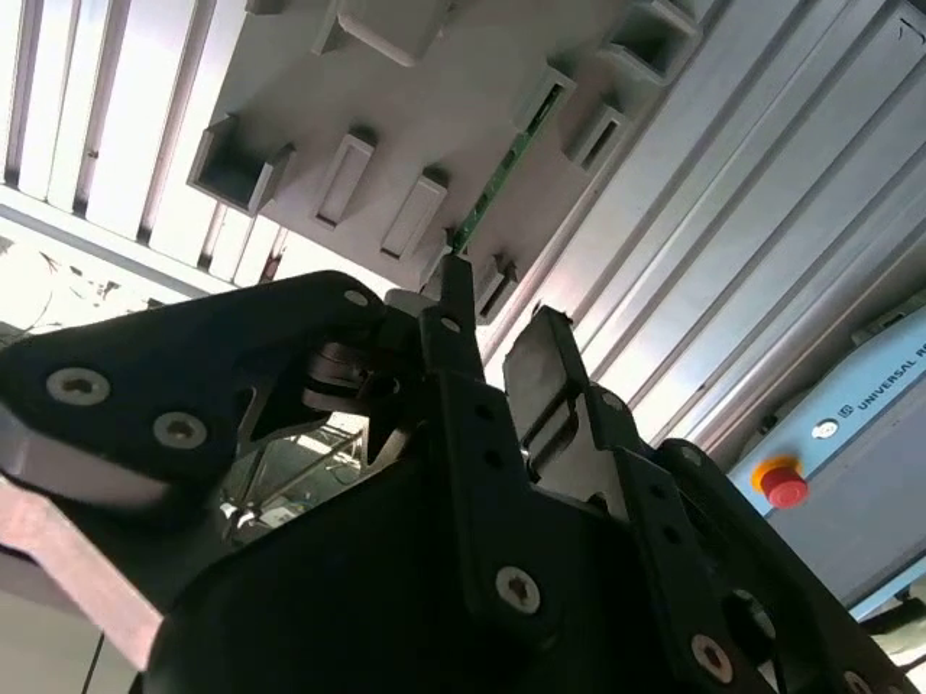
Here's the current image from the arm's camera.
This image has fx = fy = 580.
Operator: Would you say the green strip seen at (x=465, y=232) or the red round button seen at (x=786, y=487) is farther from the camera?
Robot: The red round button.
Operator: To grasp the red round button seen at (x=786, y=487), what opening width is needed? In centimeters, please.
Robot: 2.7 centimeters.
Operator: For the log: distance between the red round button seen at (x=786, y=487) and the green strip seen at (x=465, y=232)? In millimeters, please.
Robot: 287 millimeters.
